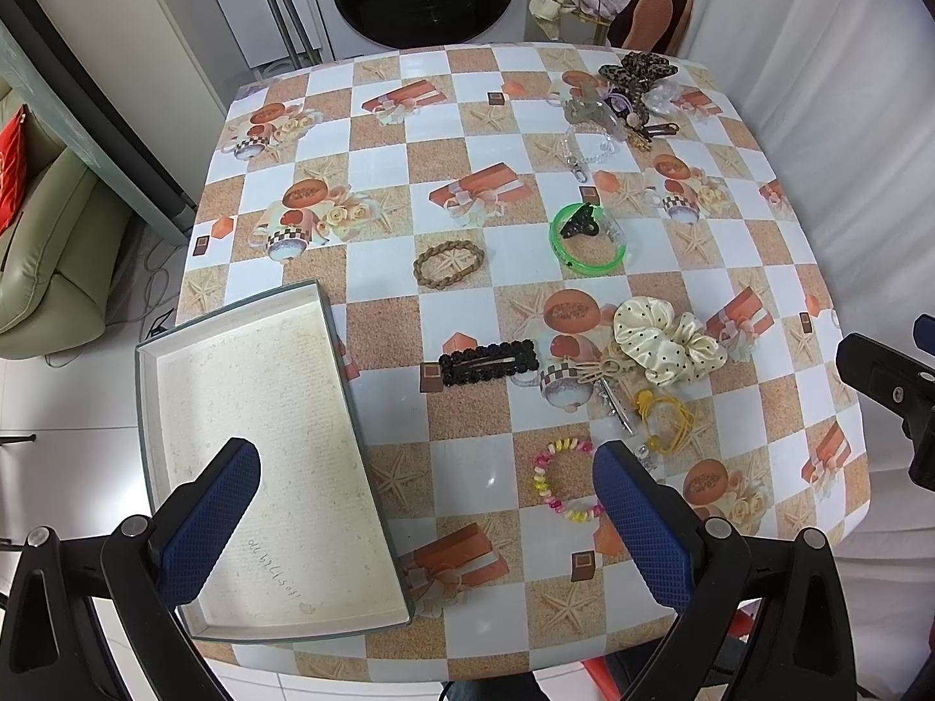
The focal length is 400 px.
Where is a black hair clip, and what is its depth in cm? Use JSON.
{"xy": [489, 362], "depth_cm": 32.3}
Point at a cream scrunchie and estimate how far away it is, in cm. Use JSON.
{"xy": [671, 347], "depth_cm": 27.4}
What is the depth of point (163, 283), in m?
1.057
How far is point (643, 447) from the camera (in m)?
0.283
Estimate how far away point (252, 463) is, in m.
0.104
